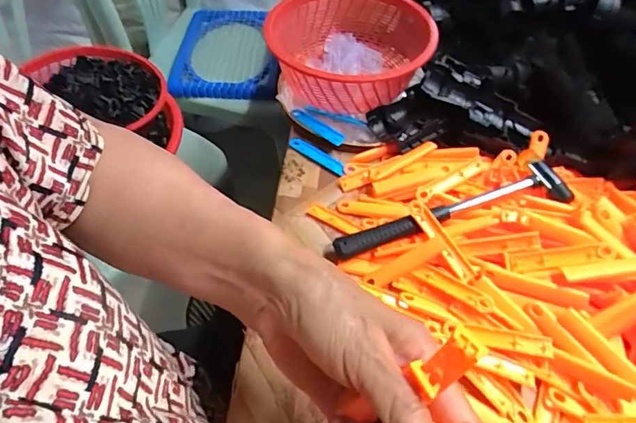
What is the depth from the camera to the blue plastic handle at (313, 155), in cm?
46.9
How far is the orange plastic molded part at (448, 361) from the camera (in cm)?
20.8
